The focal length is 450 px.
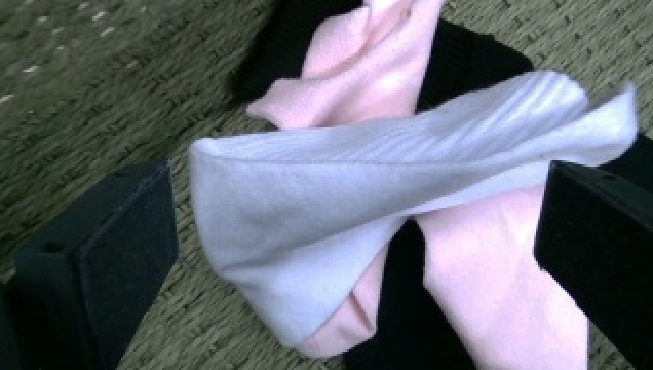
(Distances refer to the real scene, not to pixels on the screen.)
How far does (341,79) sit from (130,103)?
0.09 metres

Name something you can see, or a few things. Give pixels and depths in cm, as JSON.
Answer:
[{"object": "socks", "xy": [374, 183], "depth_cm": 12.5}]

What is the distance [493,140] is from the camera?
5.05 inches

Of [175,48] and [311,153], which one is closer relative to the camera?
[311,153]

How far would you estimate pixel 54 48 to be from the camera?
5.54 inches

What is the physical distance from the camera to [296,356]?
188 millimetres

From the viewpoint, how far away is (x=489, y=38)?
0.643 ft

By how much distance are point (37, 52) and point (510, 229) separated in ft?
0.56

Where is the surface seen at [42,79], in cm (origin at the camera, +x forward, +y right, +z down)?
(15.1, -9.7, -3.6)

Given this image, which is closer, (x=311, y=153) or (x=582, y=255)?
(x=582, y=255)

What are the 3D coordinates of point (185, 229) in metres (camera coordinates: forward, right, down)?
(0.182, -0.057, 0.018)

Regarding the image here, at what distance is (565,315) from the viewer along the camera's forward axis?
174 mm

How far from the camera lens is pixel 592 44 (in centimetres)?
22.6

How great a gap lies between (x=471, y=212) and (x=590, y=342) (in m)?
0.12

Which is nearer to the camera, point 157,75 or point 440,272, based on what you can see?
point 440,272

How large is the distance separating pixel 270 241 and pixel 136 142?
79 mm

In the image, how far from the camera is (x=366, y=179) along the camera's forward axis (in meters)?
0.12

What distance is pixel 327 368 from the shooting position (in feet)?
0.62
